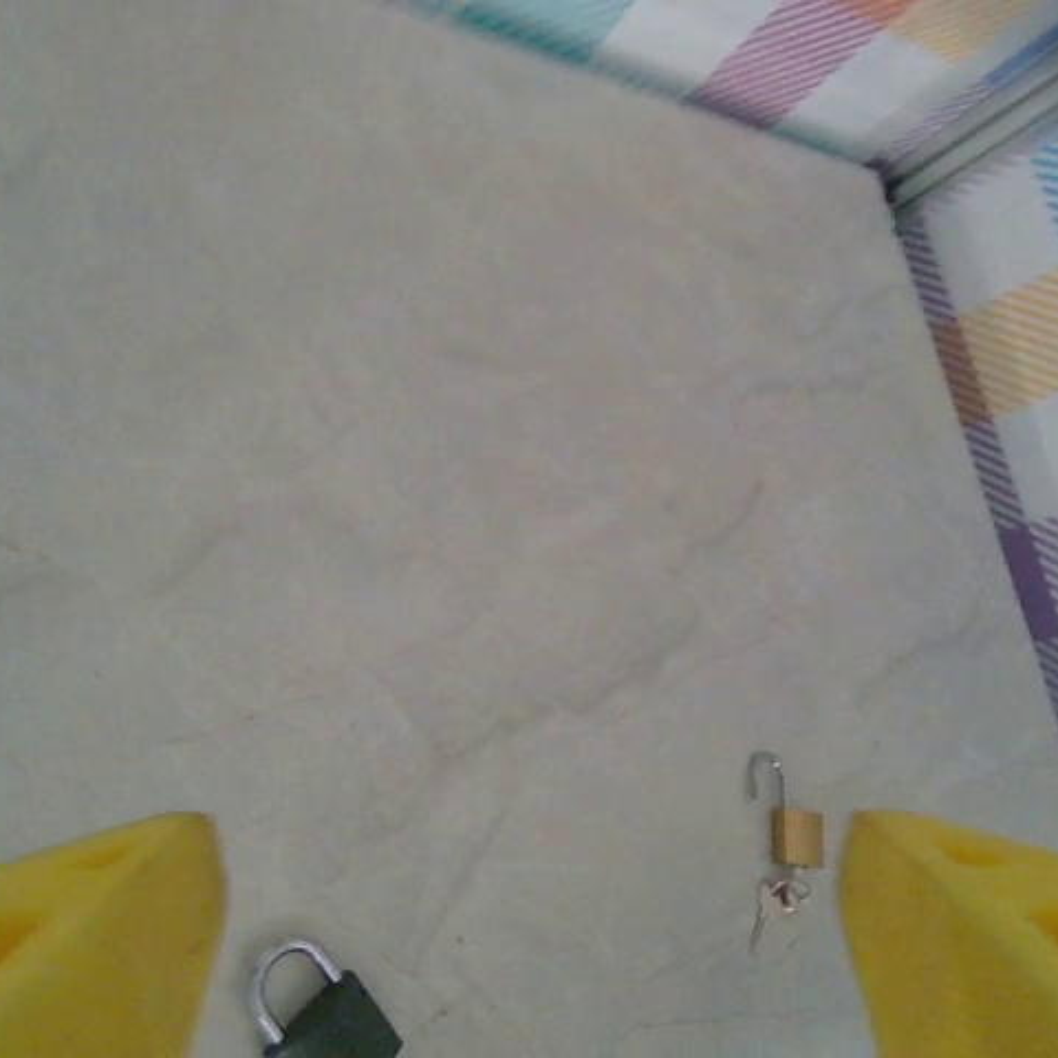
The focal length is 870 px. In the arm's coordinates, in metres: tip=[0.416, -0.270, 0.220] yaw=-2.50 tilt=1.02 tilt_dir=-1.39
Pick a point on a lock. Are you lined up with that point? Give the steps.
Lock: pixel (327, 1019)
Where the gripper would land, going straight down: (114, 889)
Error right in the picture ≈ 0.061 m
Error up in the picture ≈ -0.035 m
Picture right, in the arm's axes = (cos(yaw), sin(yaw)) = (cos(-2.50), sin(-2.50)) = (-0.801, -0.598)
Picture up, in the arm's axes = (-sin(yaw), cos(yaw)) = (0.598, -0.801)
Move = error right × picture right + error up × picture up = 0.061 × (-0.801, -0.598) + (-0.035) × (0.598, -0.801) = (-0.070, -0.008) m
Target = tip + move = (0.416, -0.270) + (-0.070, -0.008) = (0.346, -0.278) m
Distance to move = √((-0.070)² + (-0.008)²) = 0.070 m
Lined up (within 0.02 m)? 0.070 ≥ 0.02, so no
